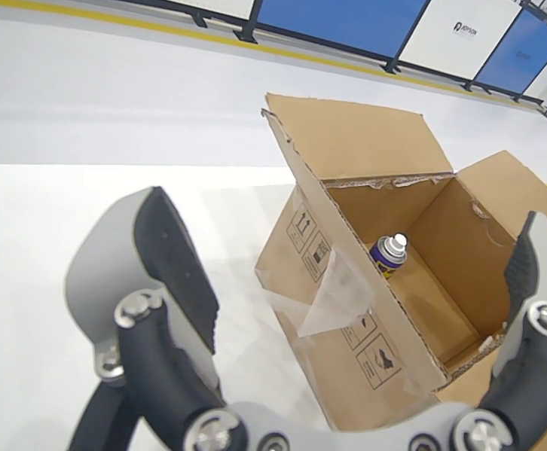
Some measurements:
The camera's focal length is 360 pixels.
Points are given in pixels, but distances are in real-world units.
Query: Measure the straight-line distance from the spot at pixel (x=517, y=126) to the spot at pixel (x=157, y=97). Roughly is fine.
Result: They're about 3.8 meters apart.
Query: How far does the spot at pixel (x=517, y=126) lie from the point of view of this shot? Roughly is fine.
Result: It's roughly 3.5 meters from the lens.
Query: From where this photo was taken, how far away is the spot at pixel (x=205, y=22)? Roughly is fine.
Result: About 2.4 meters from the camera.
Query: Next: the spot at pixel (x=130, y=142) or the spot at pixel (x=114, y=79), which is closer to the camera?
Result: That's the spot at pixel (x=130, y=142).
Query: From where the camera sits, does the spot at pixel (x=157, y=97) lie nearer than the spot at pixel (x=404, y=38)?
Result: yes
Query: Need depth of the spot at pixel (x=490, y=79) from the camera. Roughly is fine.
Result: Roughly 3.7 meters from the viewpoint.
